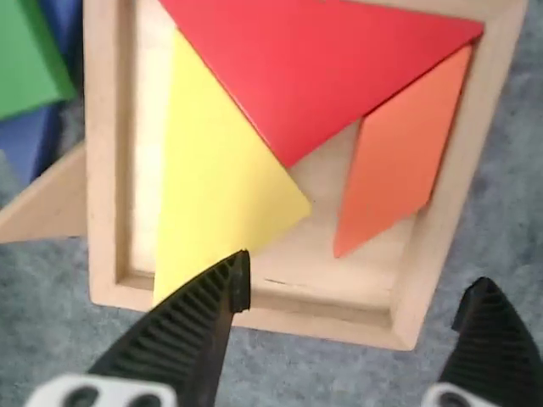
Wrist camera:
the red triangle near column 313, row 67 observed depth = 0.112 metres
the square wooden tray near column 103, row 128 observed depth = 0.120 metres
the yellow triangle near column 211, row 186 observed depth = 0.129 metres
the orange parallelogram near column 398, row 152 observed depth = 0.118 metres
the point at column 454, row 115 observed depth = 0.116 metres
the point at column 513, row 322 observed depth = 0.091 metres
